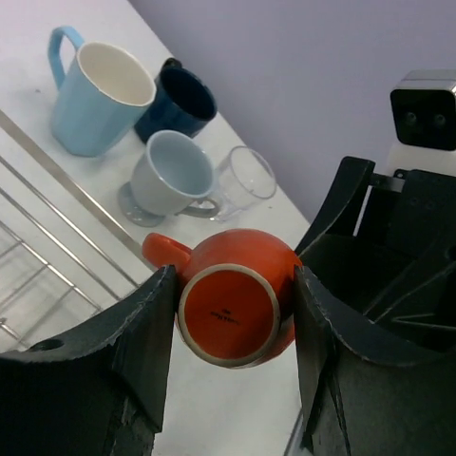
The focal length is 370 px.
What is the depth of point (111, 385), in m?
0.076
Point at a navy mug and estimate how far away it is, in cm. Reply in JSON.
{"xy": [169, 114], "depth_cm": 47.4}
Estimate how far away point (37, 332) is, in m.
0.321
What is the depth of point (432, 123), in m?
0.216
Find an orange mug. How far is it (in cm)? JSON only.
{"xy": [235, 313], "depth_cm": 13.4}
